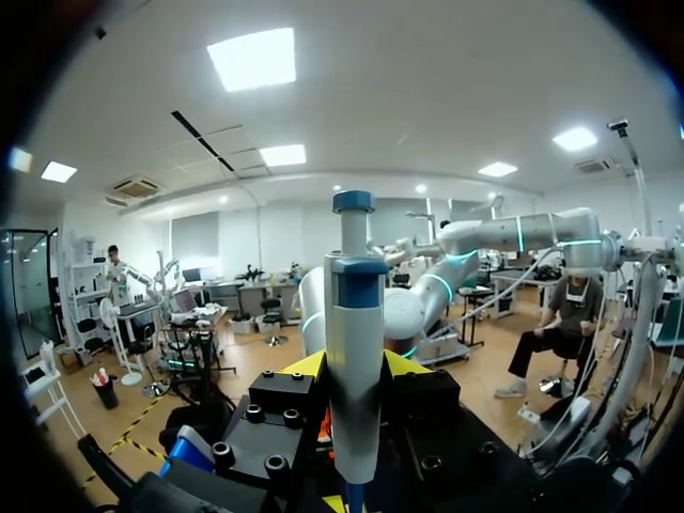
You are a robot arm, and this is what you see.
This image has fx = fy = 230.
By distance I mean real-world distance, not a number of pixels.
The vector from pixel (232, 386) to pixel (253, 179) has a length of 3.16 meters.
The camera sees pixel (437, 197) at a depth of 5.46 meters.
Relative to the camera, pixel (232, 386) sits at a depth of 1.81 meters.
